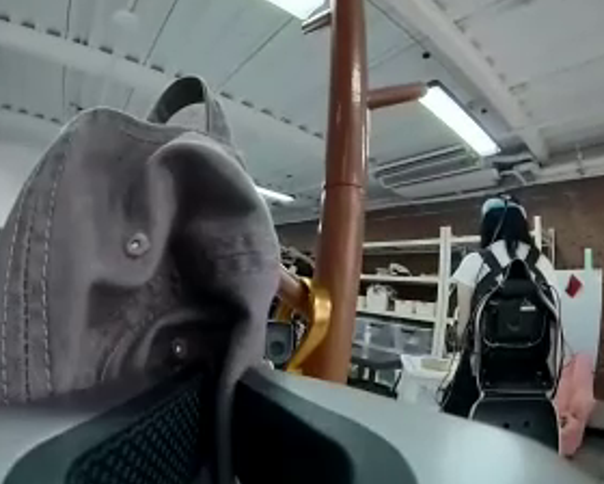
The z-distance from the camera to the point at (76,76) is 8.2 ft.
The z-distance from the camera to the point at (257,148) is 12.7 ft.
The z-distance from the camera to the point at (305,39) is 7.1 ft.
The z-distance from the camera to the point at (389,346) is 12.4 ft.
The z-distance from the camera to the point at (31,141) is 12.2 ft.
